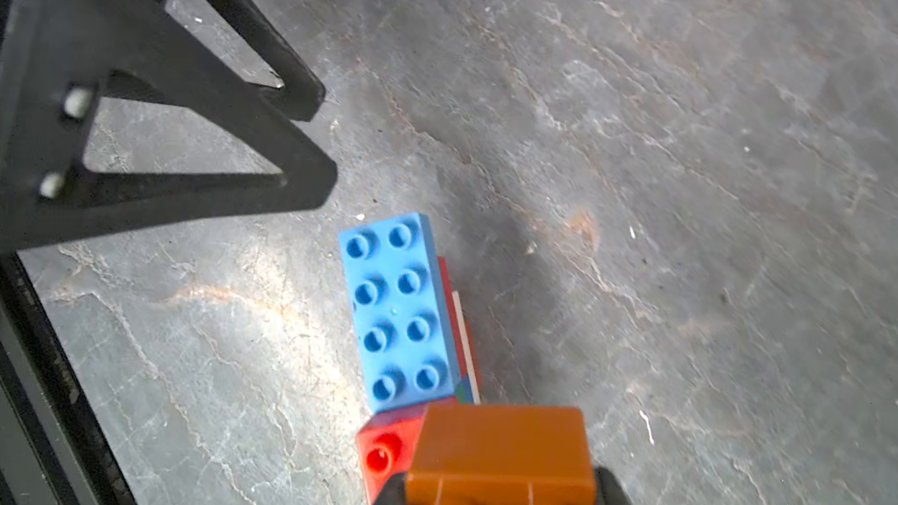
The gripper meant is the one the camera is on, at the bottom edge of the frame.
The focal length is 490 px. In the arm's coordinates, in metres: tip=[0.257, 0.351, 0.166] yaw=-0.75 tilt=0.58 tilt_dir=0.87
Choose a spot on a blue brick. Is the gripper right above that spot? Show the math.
Blue brick: at (402, 318)
Going straight down, the gripper lands at: (500, 495)
Error right in the picture ≈ -0.039 m
Error up in the picture ≈ 0.027 m
Picture right, in the arm's axes = (cos(yaw), sin(yaw)) = (cos(-0.75), sin(-0.75)) = (0.732, -0.682)
Picture up, in the arm's axes = (-sin(yaw), cos(yaw)) = (0.682, 0.732)
Move = error right × picture right + error up × picture up = -0.039 × (0.732, -0.682) + 0.027 × (0.682, 0.732) = (-0.010, 0.046) m
New position = tip + move = (0.257, 0.351) + (-0.010, 0.046) = (0.247, 0.397) m
Length of the move = √((-0.010)² + 0.046²) = 0.047 m
Lined up (within 0.02 m)? 0.047 ≥ 0.02, so no
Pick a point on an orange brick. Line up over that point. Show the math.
Orange brick: at (498, 480)
Going straight down, the gripper lands at: (500, 495)
Error right in the picture ≈ 0.000 m
Error up in the picture ≈ 0.009 m
Picture right, in the arm's axes = (cos(yaw), sin(yaw)) = (cos(-0.75), sin(-0.75)) = (0.732, -0.682)
Picture up, in the arm's axes = (-sin(yaw), cos(yaw)) = (0.682, 0.732)
Move = error right × picture right + error up × picture up = 0.000 × (0.732, -0.682) + 0.009 × (0.682, 0.732) = (0.006, 0.007) m
New position = tip + move = (0.257, 0.351) + (0.006, 0.007) = (0.263, 0.358) m
Length of the move = √(0.006² + 0.007²) = 0.009 m
Lined up before the move (within 0.02 m)? 0.009 < 0.02, so yes
